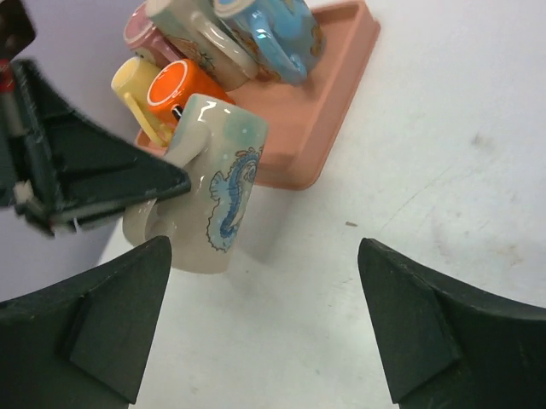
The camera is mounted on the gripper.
Query: With only the camera's flash lighting them and equally reflective surfaces, which should I tell someone will look brighter, the cream mug at (218, 140) or the orange mug at (181, 80)?
Result: the cream mug
Query: Turning the photo upside down by flipping it top to bottom, on which side would the orange mug at (181, 80) appear, right or left?
Result: left
